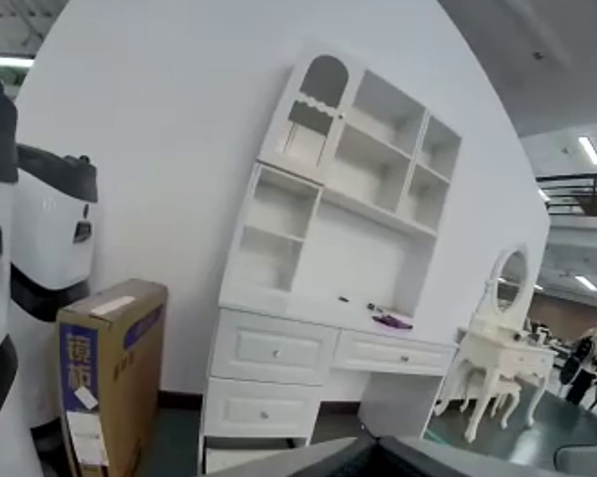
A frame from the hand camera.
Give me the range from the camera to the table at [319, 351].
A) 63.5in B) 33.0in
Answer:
B
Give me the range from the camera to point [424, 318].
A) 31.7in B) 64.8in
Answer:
B
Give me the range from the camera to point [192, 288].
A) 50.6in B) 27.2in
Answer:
A
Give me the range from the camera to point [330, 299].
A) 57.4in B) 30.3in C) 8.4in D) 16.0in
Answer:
A
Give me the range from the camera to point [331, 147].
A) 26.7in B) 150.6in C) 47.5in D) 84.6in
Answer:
C
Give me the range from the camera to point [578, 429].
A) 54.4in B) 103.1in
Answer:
A
